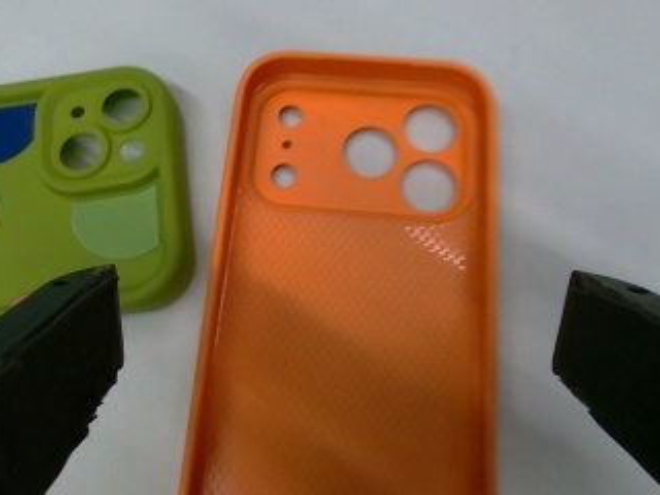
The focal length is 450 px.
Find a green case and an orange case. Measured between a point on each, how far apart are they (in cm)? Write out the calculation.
Green case: at (11, 207), depth ~ 12.8 cm
Orange case: at (351, 300), depth ~ 12.5 cm
Gap in the image plane ~ 10.0 cm
Depth gap = 12.8 - 12.5 = 0.3 cm
Distance = sqrt(gap in the image plane**2 + depth gap**2) = sqrt(10.0**2 + 0.3**2) = 10.0 cm
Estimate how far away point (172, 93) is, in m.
0.15
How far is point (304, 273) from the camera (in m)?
0.13
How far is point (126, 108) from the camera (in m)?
0.14
